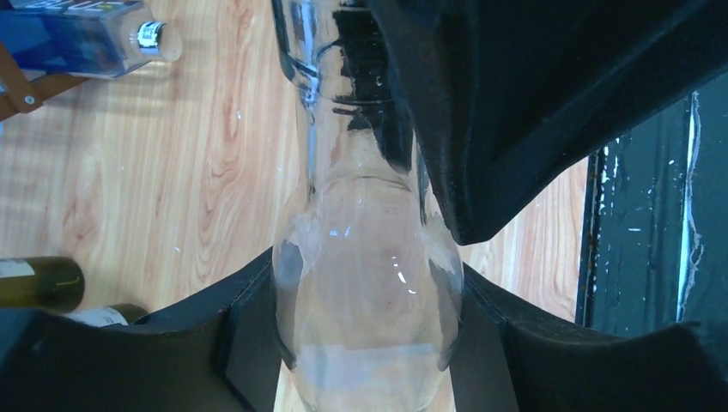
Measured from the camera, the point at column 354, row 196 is 0.090 metres away.
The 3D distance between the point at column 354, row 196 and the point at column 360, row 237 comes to 0.010 metres.
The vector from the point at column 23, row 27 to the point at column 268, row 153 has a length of 0.254 metres.
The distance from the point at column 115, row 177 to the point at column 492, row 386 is 0.495 metres.
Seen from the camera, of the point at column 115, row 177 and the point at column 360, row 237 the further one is the point at column 115, row 177.
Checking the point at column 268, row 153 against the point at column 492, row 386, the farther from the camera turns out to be the point at column 268, row 153.
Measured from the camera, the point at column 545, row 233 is 0.329 metres away.
